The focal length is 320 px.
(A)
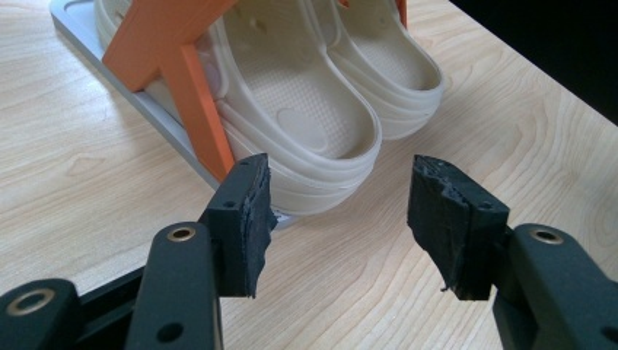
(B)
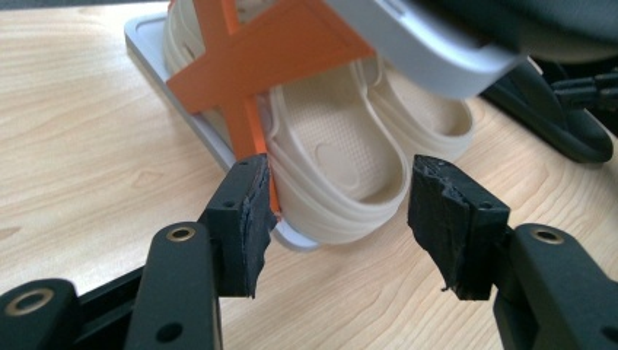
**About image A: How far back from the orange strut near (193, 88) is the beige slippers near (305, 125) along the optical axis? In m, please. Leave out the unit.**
0.044

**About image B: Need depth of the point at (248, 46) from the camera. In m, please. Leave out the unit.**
0.153

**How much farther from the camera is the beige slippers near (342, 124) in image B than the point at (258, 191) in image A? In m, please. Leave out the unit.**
0.152

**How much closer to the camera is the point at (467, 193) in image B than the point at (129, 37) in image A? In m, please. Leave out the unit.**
0.099

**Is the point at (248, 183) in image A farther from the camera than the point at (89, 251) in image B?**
no

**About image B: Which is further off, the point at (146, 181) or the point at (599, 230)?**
point at (599, 230)

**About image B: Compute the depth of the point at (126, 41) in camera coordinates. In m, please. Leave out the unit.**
0.277

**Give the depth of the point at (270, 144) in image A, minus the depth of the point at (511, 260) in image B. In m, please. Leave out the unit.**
0.100

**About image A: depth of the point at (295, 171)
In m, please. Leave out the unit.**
0.170

